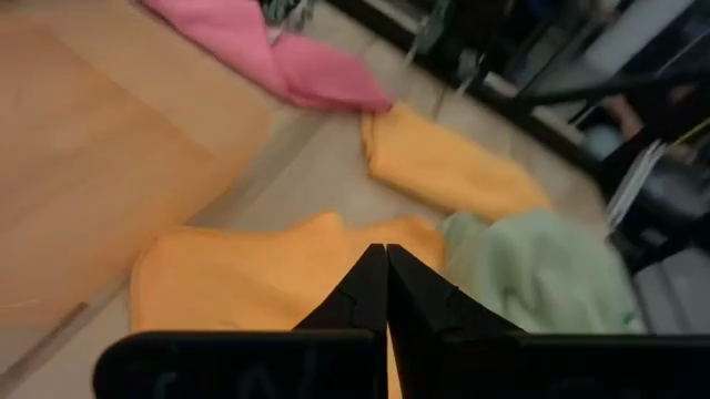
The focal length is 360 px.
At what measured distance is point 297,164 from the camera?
0.305 m

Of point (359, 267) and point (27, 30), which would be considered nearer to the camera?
point (359, 267)

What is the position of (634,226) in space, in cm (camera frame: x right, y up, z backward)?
(50.5, -4.3, -65.0)

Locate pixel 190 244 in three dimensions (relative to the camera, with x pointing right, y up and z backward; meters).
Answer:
(-0.104, -0.026, -0.223)

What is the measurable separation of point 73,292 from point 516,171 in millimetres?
458

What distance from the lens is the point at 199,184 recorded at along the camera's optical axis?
0.252m

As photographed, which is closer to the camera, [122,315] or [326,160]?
[122,315]

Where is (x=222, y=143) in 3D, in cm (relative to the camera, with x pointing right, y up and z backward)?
(-10.8, 4.7, -28.4)

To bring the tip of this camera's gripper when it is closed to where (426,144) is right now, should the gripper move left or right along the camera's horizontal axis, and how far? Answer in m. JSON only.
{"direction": "right", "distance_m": 0.069}

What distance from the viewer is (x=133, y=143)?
250 millimetres

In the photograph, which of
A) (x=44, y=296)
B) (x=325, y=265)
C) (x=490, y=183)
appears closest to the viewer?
(x=44, y=296)

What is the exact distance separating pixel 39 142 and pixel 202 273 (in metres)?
0.133

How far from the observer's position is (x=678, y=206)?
606 mm

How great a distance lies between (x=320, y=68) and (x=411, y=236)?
0.755 feet

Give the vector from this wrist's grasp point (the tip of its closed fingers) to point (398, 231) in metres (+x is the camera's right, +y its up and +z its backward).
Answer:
(0.025, -0.005, -0.198)

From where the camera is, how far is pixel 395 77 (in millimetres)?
575

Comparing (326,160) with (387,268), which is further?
(326,160)

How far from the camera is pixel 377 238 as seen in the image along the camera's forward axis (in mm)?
292

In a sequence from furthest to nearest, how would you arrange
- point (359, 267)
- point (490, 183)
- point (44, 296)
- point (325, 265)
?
1. point (490, 183)
2. point (325, 265)
3. point (44, 296)
4. point (359, 267)

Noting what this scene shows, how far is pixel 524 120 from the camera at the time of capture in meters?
0.665

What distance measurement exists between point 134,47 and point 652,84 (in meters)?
0.702

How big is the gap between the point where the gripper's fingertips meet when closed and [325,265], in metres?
0.147

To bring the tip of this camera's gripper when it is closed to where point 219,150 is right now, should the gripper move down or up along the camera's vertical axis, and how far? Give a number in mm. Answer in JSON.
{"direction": "up", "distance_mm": 60}

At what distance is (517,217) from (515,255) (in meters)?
0.039

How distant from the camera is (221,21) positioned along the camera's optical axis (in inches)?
15.33

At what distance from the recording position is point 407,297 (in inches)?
3.01

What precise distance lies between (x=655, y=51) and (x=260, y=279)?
10.183 ft
